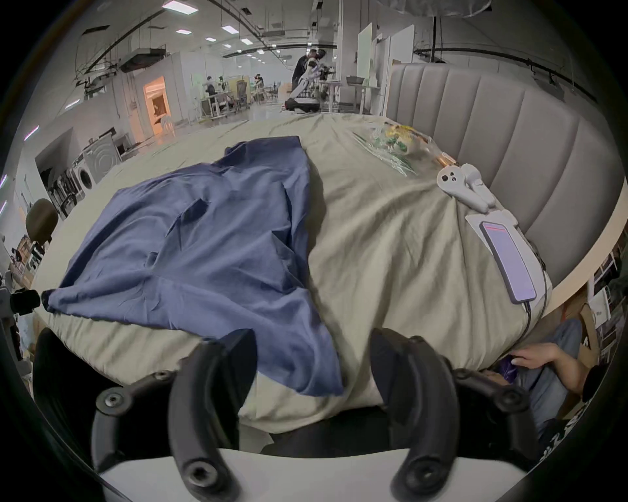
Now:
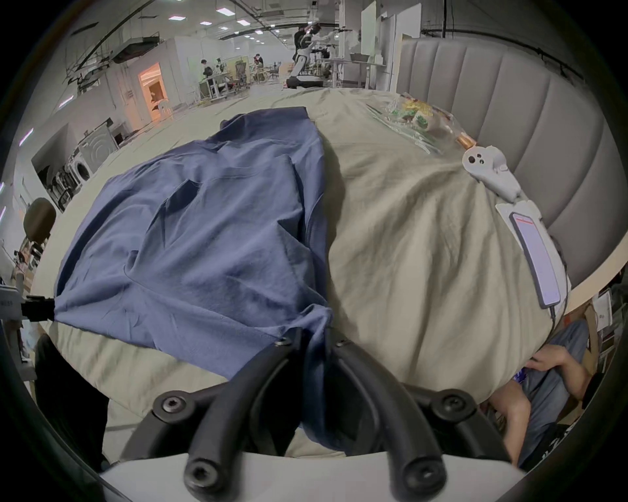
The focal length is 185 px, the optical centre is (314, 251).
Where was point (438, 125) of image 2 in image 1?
[418, 148]
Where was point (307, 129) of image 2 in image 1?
[298, 158]
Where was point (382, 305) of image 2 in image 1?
[349, 295]
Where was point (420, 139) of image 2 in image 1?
[398, 163]
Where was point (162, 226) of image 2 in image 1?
[178, 234]
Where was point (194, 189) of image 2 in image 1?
[204, 206]
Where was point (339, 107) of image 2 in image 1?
[329, 135]
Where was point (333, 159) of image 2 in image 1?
[319, 184]
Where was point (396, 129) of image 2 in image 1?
[377, 155]
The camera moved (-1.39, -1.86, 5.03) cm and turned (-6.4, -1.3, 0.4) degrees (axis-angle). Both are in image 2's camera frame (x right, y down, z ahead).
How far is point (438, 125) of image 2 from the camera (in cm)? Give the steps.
Same point in image 1: (418, 148)
Lens distortion: too large to triangulate
Depth by eye: about 31.7 cm
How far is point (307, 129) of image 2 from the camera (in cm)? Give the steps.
Same point in image 1: (298, 158)
Lens distortion: too large to triangulate
Depth by eye: about 28.2 cm
